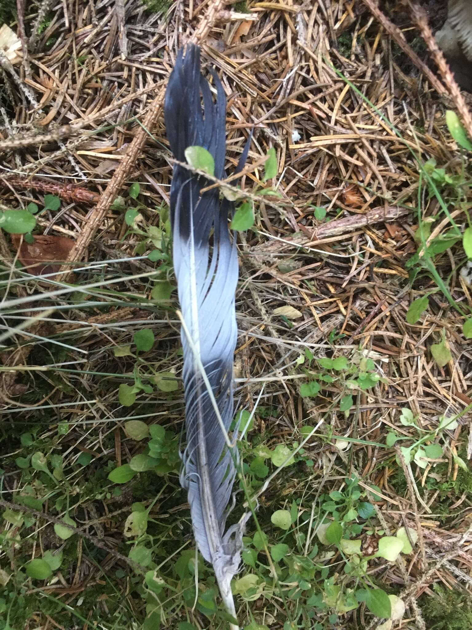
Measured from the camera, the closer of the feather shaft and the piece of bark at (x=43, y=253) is the feather shaft.
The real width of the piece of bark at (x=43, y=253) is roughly 1.3 centimetres.
